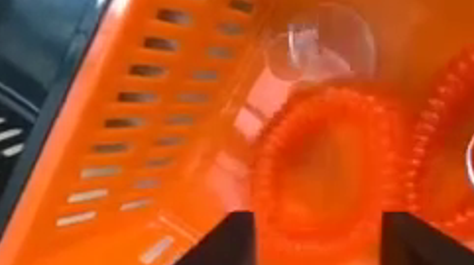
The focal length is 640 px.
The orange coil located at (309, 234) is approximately 4.1 cm in width.
